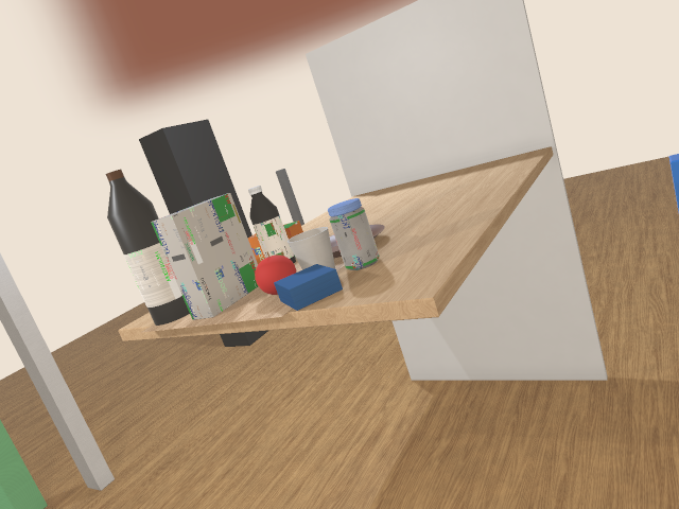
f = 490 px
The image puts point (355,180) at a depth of 192.5 cm.
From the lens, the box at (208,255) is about 92.4 cm away.
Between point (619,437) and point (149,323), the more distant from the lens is point (619,437).
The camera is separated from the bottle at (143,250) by 94.6 cm.
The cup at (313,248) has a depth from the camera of 89.9 cm.
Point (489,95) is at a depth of 157.4 cm.
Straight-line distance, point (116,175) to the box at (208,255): 23.8 cm.
